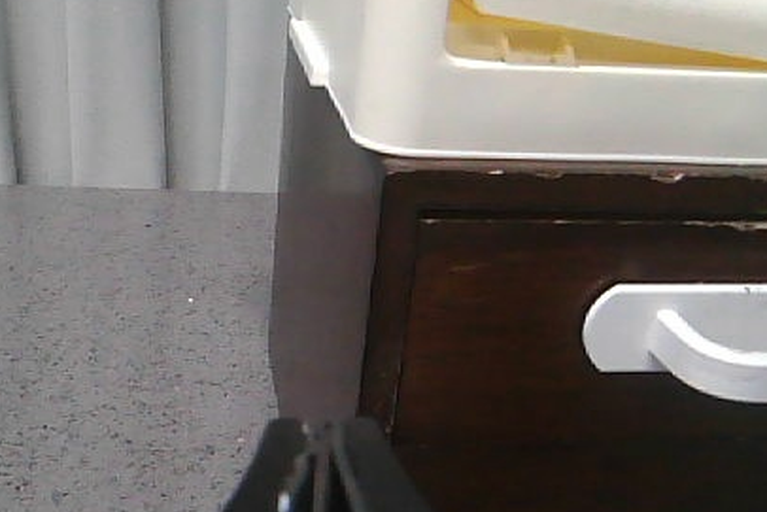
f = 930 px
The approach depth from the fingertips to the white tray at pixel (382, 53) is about 174 millimeters.
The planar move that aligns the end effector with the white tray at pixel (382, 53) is 19 millimeters to the right and 22 millimeters up.
